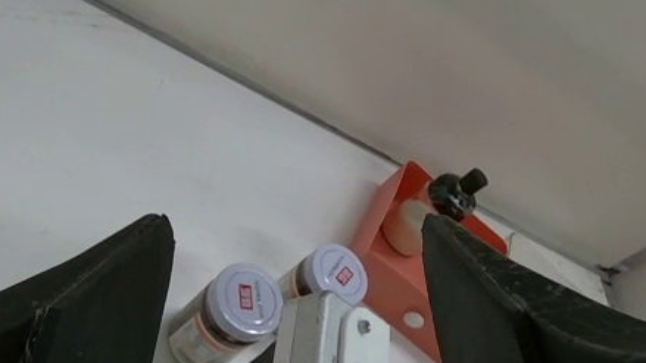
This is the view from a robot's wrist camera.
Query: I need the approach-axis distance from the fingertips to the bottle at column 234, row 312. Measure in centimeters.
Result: The bottle at column 234, row 312: 10.3 cm.
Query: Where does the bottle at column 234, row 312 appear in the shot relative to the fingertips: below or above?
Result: The bottle at column 234, row 312 appears below the fingertips in the shot.
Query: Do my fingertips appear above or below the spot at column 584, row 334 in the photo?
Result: In the photo, the fingertips are above the spot at column 584, row 334.
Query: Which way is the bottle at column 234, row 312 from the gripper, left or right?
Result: I'm going with left.
